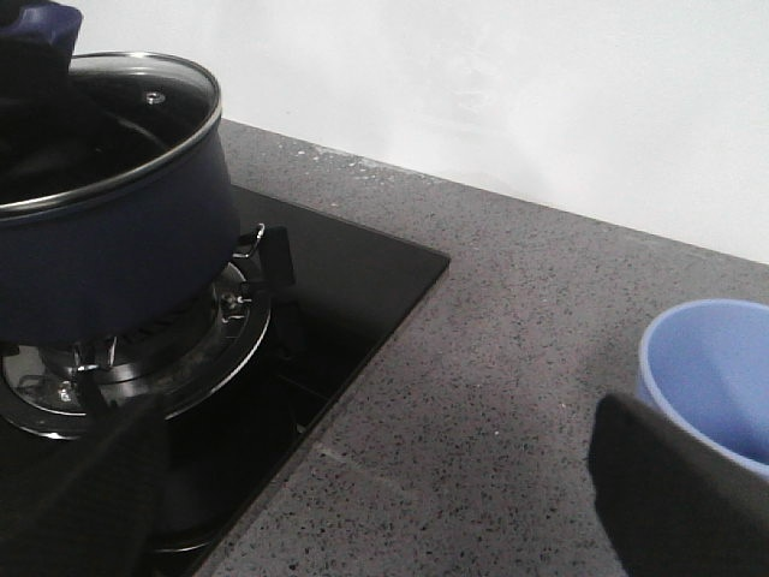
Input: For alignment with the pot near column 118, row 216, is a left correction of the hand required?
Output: yes
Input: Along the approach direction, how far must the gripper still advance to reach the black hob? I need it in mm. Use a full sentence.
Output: Only counting the approach direction, the black hob is forward of the fingertip plane by 190 millimetres.
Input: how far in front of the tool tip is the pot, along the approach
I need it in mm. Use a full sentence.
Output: Along where the gripper points, the separation between its tips and the pot is 154 millimetres.
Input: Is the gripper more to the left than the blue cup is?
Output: yes
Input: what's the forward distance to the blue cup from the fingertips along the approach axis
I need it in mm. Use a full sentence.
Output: Along the tool axis, the blue cup sits beyond the tool tip by 129 millimetres.
